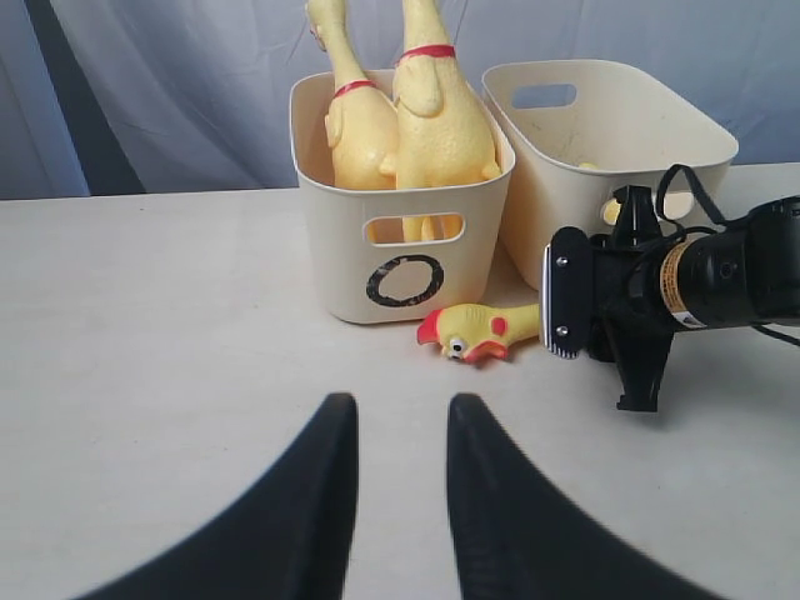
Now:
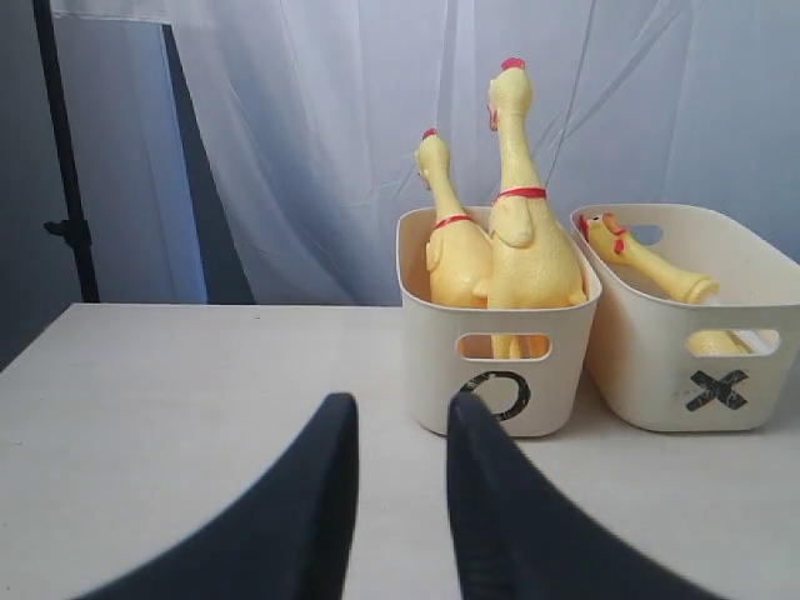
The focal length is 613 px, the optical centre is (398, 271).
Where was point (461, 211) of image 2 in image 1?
[362, 76]
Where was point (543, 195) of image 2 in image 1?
[451, 53]
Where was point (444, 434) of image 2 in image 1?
[357, 322]
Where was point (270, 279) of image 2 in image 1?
[157, 161]
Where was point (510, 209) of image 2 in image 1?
[416, 71]
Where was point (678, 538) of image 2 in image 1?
[590, 404]
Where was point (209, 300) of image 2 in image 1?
[90, 190]
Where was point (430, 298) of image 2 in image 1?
[333, 179]
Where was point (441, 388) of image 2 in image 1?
[352, 277]
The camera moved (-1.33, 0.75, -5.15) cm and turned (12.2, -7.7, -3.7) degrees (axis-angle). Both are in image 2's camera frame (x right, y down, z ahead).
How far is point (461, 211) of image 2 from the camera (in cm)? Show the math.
Same point in image 1: (362, 76)
Lens distortion: small
Corrected for the turn = (362, 76) rotated by (-12.2, 7.7, 3.7) degrees = (453, 213)
Parallax in x = 453 − 461 = -8 px, too small to triangulate
Estimated depth ≈ 67.9 cm
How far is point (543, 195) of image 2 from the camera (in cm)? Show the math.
Same point in image 1: (451, 53)
Lens distortion: small
Corrected for the turn = (451, 53) rotated by (-12.2, 7.7, 3.7) degrees = (540, 195)
Parallax in x = 540 − 543 = -3 px, too small to triangulate
Estimated depth ≈ 58.8 cm
